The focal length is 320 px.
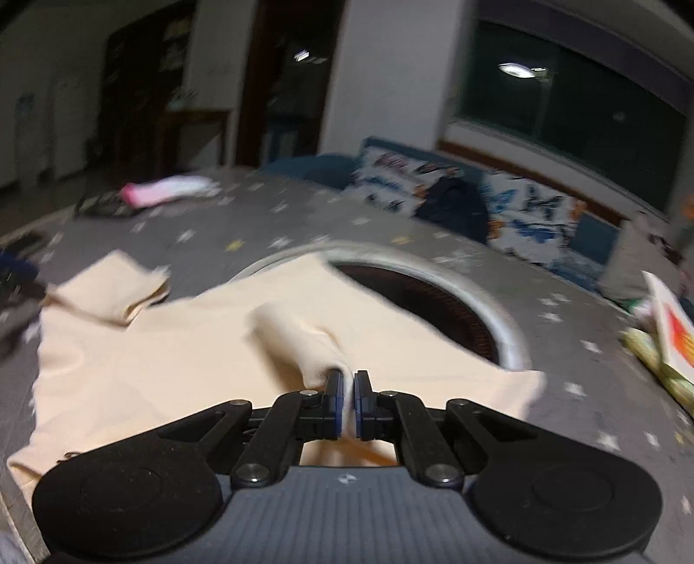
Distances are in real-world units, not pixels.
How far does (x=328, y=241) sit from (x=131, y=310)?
0.895ft

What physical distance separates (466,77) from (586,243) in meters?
1.643

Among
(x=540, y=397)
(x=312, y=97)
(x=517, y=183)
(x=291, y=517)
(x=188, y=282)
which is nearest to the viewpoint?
(x=291, y=517)

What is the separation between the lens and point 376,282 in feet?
1.213

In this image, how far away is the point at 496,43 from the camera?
1775mm

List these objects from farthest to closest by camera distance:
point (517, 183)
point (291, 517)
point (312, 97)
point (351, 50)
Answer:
1. point (312, 97)
2. point (351, 50)
3. point (517, 183)
4. point (291, 517)

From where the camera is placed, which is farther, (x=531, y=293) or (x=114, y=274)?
(x=531, y=293)

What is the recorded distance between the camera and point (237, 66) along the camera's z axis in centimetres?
210.2

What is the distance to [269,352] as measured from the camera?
0.773ft

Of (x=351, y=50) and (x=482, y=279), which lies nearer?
(x=482, y=279)

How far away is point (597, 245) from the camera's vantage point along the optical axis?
1.452 m

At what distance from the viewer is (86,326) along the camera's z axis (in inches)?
8.05

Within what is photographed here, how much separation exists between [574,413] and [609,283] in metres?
1.696

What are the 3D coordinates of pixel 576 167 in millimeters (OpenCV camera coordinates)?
(1719, -996, 1802)

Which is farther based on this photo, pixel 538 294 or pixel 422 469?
pixel 538 294

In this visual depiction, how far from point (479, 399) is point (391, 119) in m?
2.067

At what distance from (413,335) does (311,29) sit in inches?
127.98

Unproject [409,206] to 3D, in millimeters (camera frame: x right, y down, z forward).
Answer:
(344, -510, 1664)

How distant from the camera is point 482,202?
57.26 inches

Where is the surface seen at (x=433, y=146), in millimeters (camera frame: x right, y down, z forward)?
(572, -1009, 1882)

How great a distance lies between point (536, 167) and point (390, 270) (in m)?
2.264

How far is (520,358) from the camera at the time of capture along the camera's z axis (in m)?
0.291

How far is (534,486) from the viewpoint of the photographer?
0.045 m
